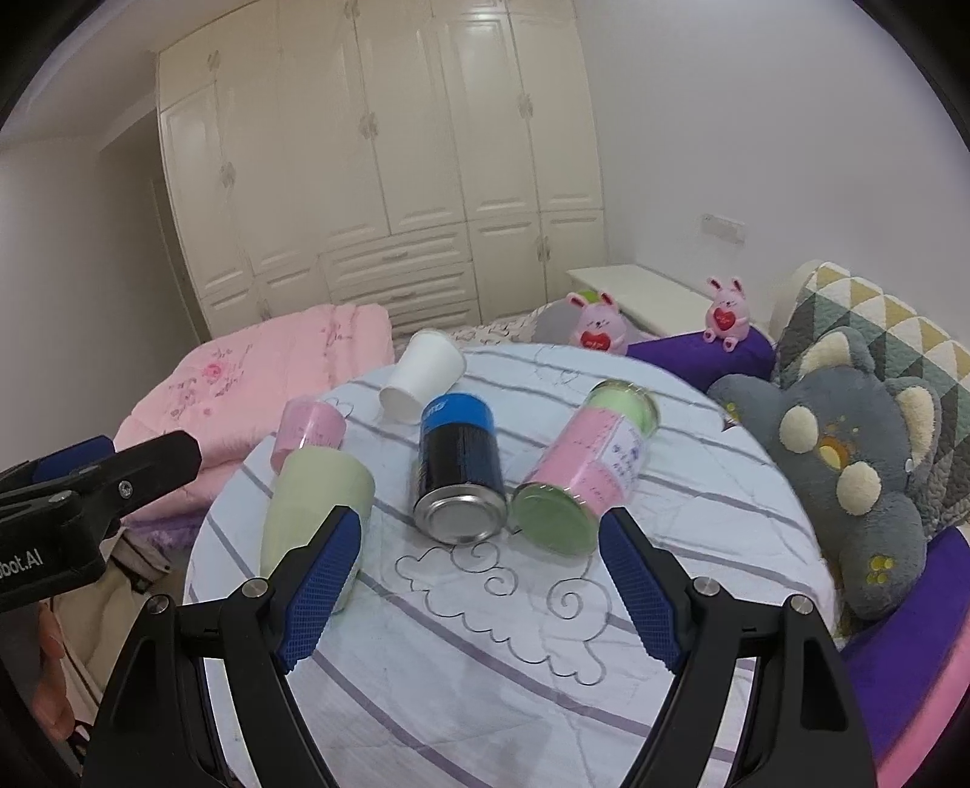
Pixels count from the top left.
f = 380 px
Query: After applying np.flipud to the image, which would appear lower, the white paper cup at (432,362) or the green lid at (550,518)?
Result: the white paper cup
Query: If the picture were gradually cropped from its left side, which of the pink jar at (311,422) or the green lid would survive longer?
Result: the green lid
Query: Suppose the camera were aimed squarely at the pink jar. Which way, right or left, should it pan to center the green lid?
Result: right
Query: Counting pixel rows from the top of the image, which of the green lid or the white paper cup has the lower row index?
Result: the white paper cup
